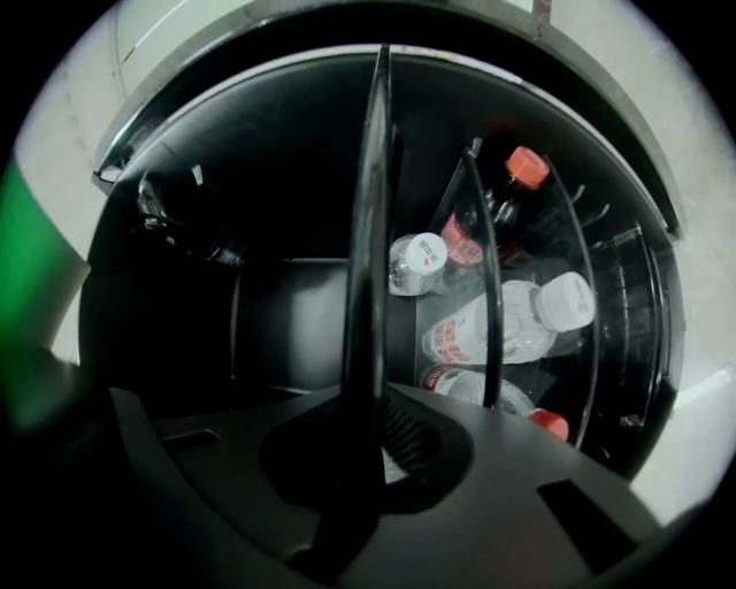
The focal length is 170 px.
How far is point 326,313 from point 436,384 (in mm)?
236

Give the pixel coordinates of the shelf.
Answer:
(374, 208)

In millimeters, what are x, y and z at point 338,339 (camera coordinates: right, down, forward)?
(-62, 84, 331)

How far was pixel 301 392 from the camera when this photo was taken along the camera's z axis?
12.57 inches

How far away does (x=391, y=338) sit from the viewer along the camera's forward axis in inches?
12.05

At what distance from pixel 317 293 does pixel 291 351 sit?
0.429 ft

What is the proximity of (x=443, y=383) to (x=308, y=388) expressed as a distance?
0.268 m

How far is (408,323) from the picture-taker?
30.7cm

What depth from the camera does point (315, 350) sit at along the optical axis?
33.0 centimetres

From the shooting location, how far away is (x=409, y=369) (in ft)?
0.973

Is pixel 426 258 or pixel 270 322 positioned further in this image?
pixel 270 322

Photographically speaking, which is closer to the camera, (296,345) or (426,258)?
(426,258)

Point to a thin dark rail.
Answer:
(489, 266)

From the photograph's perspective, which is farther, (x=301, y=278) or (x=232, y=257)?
(x=301, y=278)

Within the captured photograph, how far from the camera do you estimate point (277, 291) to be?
34.7 centimetres

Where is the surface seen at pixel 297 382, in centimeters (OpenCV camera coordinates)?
(-15.0, 17.6, 32.2)

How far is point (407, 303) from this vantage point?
31.2 cm

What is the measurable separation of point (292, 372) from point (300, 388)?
0.122 feet

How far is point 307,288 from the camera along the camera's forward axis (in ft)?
1.136
